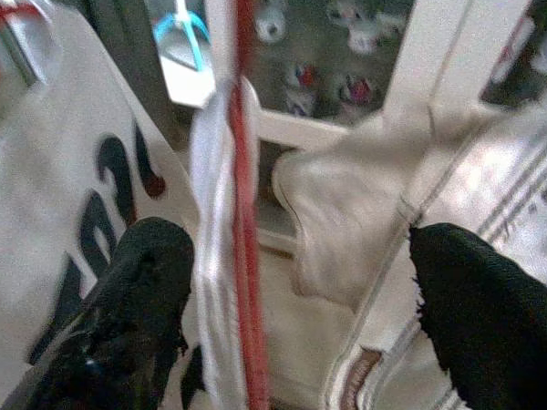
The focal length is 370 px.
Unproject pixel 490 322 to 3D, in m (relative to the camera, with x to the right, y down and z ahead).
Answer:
(0.042, 0.023, 0.072)

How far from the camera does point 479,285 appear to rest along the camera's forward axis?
0.077 metres

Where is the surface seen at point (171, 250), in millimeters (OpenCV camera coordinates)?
(-24, 11, 87)

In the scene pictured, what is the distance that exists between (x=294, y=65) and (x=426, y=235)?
0.685m

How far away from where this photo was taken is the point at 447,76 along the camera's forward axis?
51.5 cm

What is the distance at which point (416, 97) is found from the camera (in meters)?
0.555

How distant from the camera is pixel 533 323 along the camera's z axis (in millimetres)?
64

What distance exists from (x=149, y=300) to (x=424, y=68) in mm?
547

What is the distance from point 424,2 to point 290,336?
73.7 centimetres

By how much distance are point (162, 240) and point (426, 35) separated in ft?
1.683

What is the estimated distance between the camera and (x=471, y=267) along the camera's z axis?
0.262 feet

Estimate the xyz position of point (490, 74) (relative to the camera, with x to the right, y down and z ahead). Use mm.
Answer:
(289, -174, 492)

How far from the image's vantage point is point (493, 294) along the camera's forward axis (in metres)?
0.072

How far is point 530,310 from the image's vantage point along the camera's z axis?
0.214ft

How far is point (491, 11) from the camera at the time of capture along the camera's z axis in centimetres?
44.0

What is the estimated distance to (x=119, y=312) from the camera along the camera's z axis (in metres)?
0.065

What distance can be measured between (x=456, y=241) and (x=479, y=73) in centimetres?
50.5
